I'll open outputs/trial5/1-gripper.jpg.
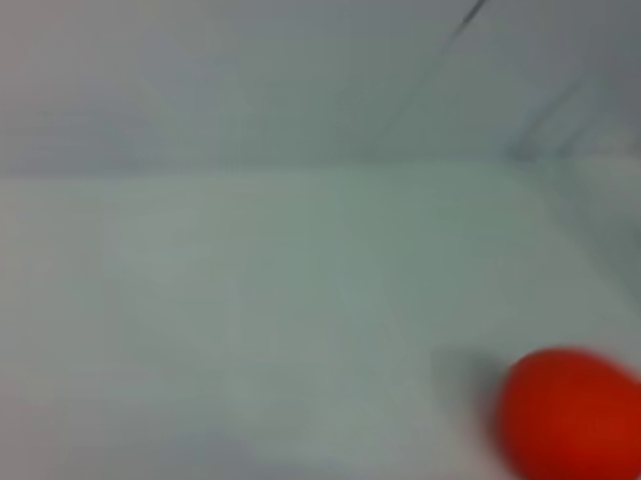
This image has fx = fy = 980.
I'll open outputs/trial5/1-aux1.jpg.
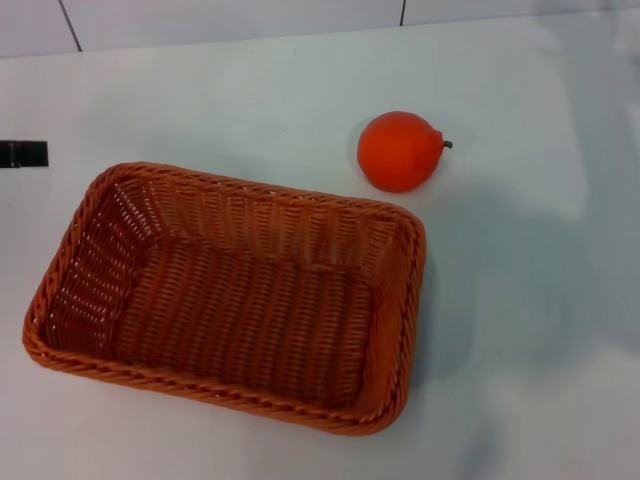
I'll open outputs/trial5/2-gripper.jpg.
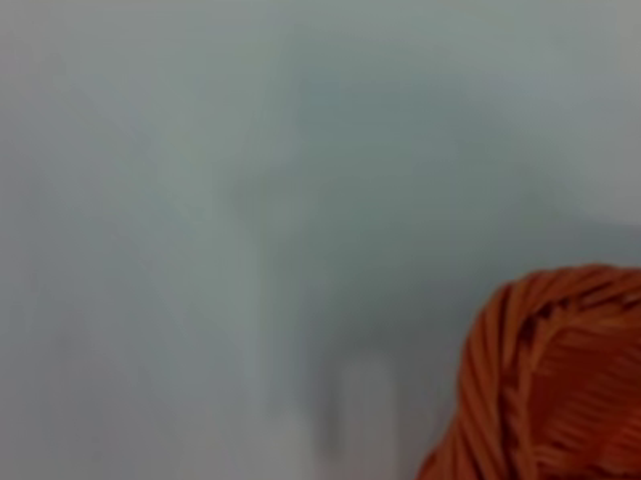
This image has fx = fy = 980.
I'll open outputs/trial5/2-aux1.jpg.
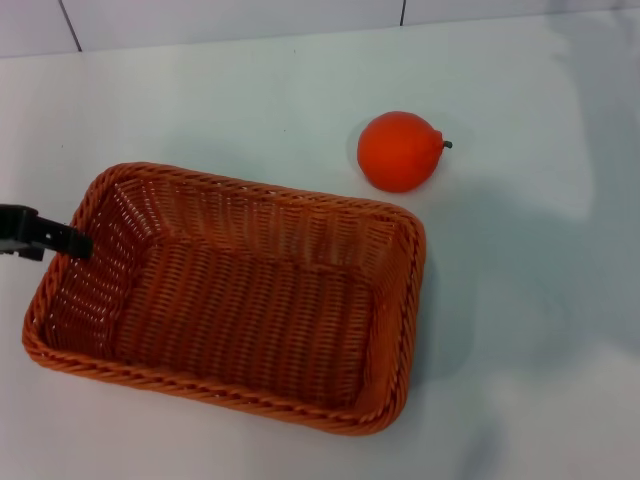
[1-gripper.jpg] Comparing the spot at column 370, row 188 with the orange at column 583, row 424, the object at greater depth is the spot at column 370, row 188.
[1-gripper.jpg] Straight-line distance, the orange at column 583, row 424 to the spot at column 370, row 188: 22.8 cm.
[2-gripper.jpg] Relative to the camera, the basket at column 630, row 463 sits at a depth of 31.1 cm.
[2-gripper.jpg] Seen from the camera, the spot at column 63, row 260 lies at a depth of 26.7 cm.
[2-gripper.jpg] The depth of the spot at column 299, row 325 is 29.2 cm.
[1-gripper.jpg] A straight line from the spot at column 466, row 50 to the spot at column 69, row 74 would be 27.3 cm long.
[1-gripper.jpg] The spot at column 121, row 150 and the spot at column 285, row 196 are 11.8 cm apart.
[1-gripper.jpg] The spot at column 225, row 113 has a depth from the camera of 53.7 cm.
